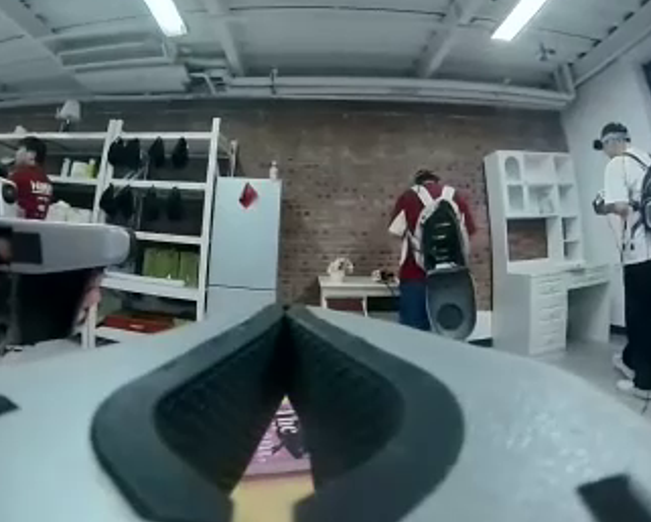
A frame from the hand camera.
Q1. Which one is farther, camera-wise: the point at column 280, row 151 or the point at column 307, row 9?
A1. point at column 280, row 151

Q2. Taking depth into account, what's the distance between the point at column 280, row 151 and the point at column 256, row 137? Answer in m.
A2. 0.30

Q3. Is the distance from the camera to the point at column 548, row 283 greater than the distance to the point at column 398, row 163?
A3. no

